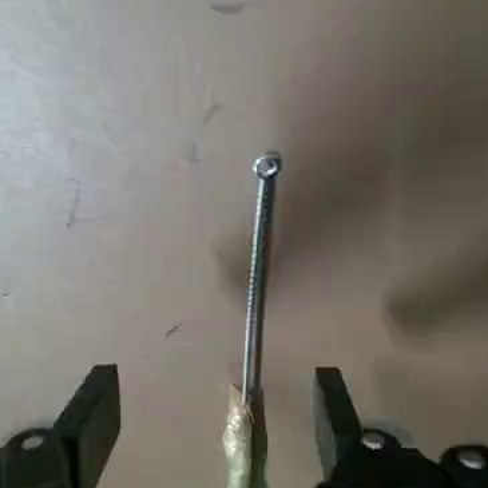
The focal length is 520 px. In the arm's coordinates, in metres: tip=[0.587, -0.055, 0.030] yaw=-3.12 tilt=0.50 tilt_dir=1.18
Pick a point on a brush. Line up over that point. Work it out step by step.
Brush: at (258, 284)
Where the gripper would land: (240, 318)
Offset right in the picture: about 0.006 m
Offset up in the picture: about 0.018 m
Picture right, in the arm's axes = (cos(yaw), sin(yaw)) = (cos(-3.12), sin(-3.12)) = (-1.000, -0.022)
Picture up, in the arm's axes = (-sin(yaw), cos(yaw)) = (0.022, -1.000)
Move = offset right * picture right + offset up * picture up = 0.006 * (-1.000, -0.022) + 0.018 * (0.022, -1.000) = (-0.006, -0.018) m
Target = tip + move = (0.587, -0.055) + (-0.006, -0.018) = (0.581, -0.073) m
Distance to move = sqrt((-0.006)^2 + (-0.018)^2) = 0.019 m
Lined up already (within 0.02 m)? 0.019 < 0.02, so yes
